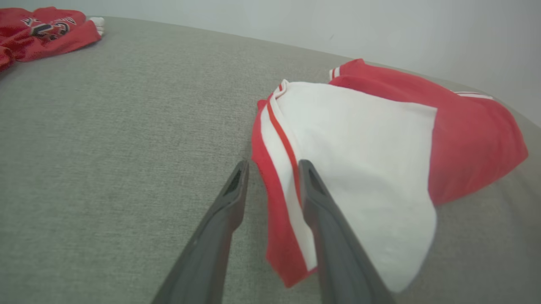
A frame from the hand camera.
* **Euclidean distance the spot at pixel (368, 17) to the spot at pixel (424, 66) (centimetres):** 26.9
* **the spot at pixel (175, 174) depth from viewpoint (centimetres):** 15.1
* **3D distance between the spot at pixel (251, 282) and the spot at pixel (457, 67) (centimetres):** 90.9
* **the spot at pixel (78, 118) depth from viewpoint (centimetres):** 16.4
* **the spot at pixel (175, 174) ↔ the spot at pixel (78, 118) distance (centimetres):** 10.2
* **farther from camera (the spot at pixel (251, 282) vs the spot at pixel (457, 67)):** spot at pixel (457, 67)
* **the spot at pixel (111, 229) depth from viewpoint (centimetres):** 12.3
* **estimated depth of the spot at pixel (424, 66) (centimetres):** 63.9
